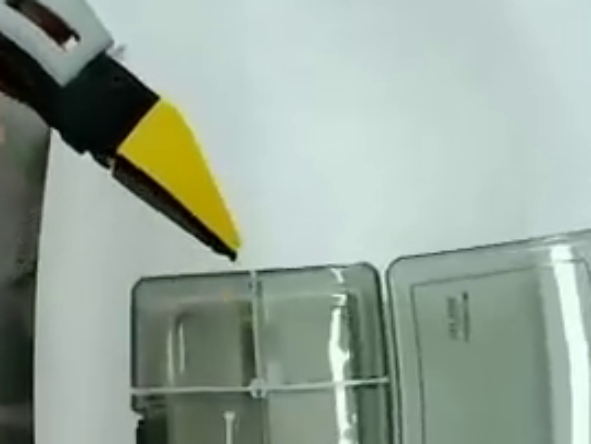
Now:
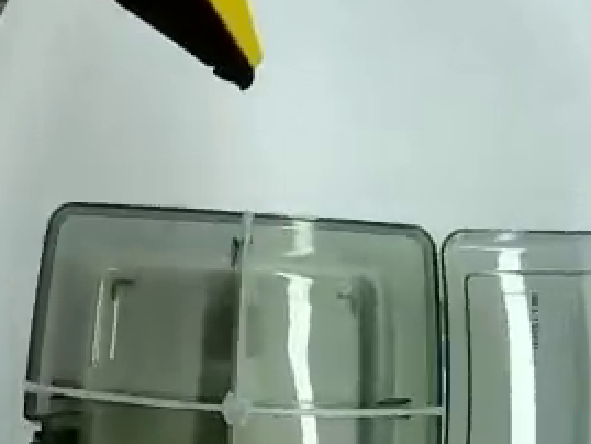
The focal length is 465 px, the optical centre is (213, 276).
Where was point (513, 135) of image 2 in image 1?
[469, 153]
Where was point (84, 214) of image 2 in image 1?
[152, 283]
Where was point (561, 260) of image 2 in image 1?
[486, 265]
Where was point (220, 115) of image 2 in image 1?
[235, 183]
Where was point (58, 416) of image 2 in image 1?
[152, 408]
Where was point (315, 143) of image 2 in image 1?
[306, 195]
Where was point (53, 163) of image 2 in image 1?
[121, 236]
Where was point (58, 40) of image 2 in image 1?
hidden
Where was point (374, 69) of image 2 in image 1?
[348, 121]
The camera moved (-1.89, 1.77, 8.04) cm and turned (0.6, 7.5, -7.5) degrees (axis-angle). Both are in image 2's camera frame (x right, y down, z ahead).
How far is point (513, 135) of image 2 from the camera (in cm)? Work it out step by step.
Same point in image 1: (469, 153)
Lens distortion: too large to triangulate
Depth by eye ~ 19.8 cm
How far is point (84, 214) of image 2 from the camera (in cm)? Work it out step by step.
Same point in image 1: (152, 283)
Lens distortion: small
Corrected for the turn = (152, 283) rotated by (-0.6, -7.5, 7.5) degrees = (88, 276)
Shift in y = 276 - 214 = 62 px
Pixels from centre = 276 - 276 = 0 px
Depth = (focal length * move down - pixels from centre * move ahead) / shift = (465 * 1.77 - 0 * 8.04) / 62 = (823.05 - 0) / 62 = 823.05 / 62 = 13.3 cm
